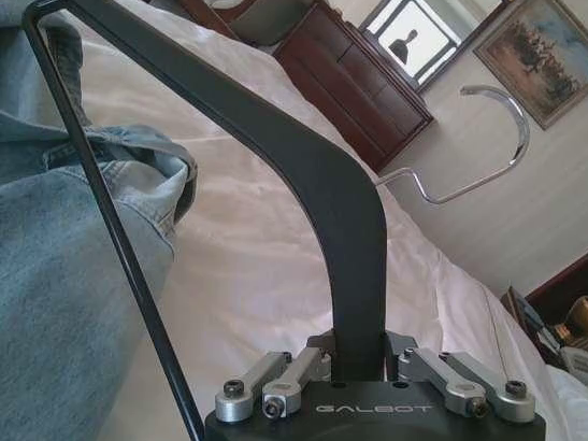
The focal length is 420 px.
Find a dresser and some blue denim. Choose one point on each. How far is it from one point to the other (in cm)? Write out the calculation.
Dresser: pixel (342, 75), depth ≈ 298.8 cm
Blue denim: pixel (70, 319), depth ≈ 26.4 cm
Difference in the image plane ≈ 128.3 cm
Depth difference = 298.8 − 26.4 = 272.4 cm
Total distance = √(difference in the image plane² + depth difference²) = √(128.3² + 272.4²) = 301.1 cm
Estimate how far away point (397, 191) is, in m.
3.63
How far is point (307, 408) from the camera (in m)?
0.12
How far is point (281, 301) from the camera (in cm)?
59.5
